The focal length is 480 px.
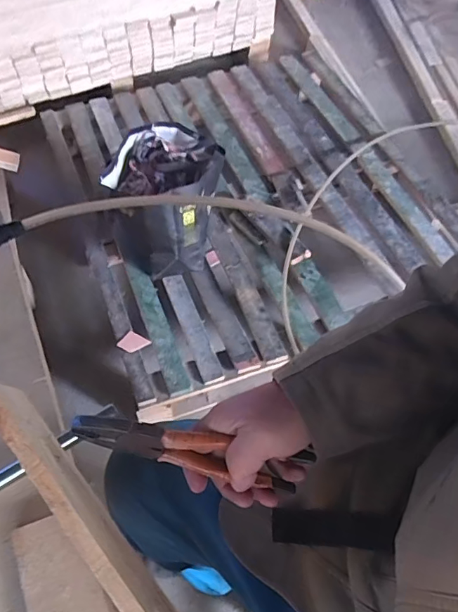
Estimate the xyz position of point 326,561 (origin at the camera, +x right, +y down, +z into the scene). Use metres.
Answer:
(0.084, 0.218, 0.376)

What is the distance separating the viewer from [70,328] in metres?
1.294

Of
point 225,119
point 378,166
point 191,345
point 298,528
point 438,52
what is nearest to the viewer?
point 298,528

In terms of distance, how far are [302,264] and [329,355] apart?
88.0cm

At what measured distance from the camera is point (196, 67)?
175.4cm

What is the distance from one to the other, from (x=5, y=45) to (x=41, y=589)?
156.2cm

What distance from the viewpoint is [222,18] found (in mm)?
1696

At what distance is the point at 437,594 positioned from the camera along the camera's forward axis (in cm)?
20.9

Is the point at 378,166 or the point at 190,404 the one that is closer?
the point at 190,404

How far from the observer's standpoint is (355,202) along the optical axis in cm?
140.4

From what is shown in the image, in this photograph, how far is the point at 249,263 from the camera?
124.7cm

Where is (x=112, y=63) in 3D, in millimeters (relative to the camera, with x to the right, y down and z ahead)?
(-368, -716, 1643)

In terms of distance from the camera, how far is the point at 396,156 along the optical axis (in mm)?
1486

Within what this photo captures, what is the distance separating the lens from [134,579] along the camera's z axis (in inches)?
12.21

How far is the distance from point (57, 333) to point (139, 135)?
53.4cm

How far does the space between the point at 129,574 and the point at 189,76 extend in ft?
5.622

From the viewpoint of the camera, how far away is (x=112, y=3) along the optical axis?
1.522 metres

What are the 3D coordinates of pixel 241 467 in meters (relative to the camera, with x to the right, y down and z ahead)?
(0.010, 0.126, 0.352)

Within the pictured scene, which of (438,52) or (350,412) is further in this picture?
(438,52)

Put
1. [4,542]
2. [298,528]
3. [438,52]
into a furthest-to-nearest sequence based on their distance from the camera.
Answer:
[438,52] > [298,528] > [4,542]

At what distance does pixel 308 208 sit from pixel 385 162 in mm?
296

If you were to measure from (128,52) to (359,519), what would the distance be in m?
1.618

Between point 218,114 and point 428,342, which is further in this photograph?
point 218,114
